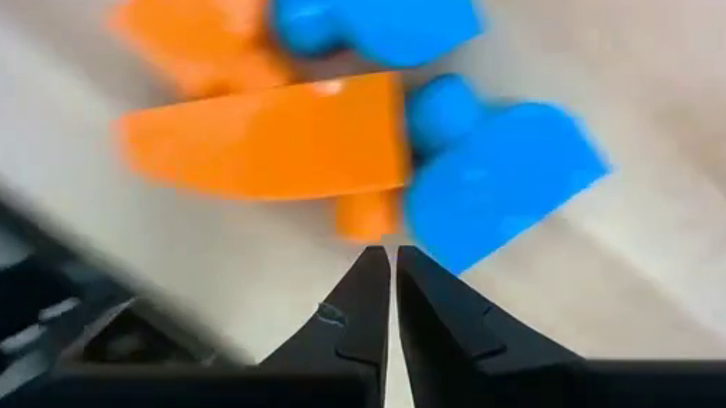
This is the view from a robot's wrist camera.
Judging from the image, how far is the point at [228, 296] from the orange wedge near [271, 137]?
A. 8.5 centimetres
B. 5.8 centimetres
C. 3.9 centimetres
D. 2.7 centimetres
A
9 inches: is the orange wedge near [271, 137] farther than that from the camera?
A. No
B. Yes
A
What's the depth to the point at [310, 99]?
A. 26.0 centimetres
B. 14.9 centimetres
B
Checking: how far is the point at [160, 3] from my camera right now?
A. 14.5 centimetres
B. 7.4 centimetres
A
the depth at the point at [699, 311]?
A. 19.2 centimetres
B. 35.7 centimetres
A
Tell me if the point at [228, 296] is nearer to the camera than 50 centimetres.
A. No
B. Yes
B
